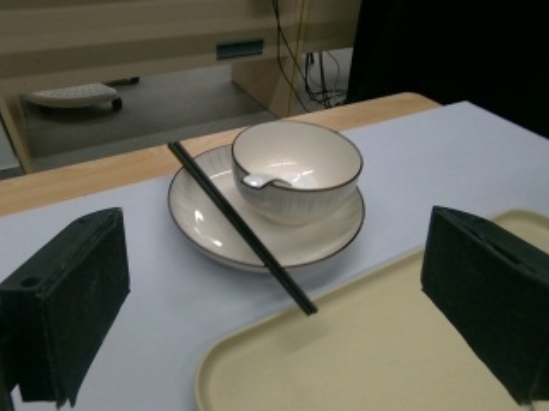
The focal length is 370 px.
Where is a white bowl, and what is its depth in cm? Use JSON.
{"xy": [295, 161], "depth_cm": 37.1}
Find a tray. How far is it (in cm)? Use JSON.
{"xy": [376, 355], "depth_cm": 25.9}
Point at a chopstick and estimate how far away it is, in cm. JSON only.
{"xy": [247, 235], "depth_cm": 28.7}
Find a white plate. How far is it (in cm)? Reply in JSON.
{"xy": [304, 244], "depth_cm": 33.1}
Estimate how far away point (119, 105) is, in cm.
180.7
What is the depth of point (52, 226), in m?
0.347
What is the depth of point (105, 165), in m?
0.462
